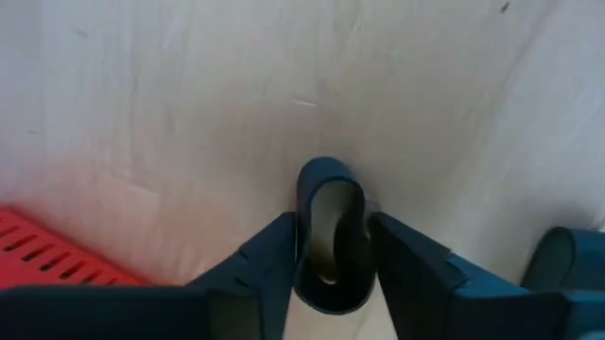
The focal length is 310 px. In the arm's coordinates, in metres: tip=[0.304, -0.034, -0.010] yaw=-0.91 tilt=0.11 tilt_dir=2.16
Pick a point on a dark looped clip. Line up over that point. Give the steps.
Dark looped clip: at (330, 235)
Going straight down, the gripper lands at: (333, 226)
Gap right in the image ~ 0.000 m
Gap up in the image ~ -0.002 m
Image right, in the arm's axes = (cos(yaw), sin(yaw)) = (cos(-0.91), sin(-0.91)) = (0.614, -0.790)
Image up, in the arm's axes = (-sin(yaw), cos(yaw)) = (0.790, 0.614)
Move = gap right * image right + gap up * image up = 0.000 * (0.614, -0.790) + (-0.002) * (0.790, 0.614) = (-0.002, -0.001) m
Target = tip + move = (0.304, -0.034) + (-0.002, -0.001) = (0.302, -0.035) m
Distance to move = sqrt((-0.002)**2 + (-0.001)**2) = 0.002 m
Lined up to begin with (within 0.02 m)? 0.002 < 0.02, so yes
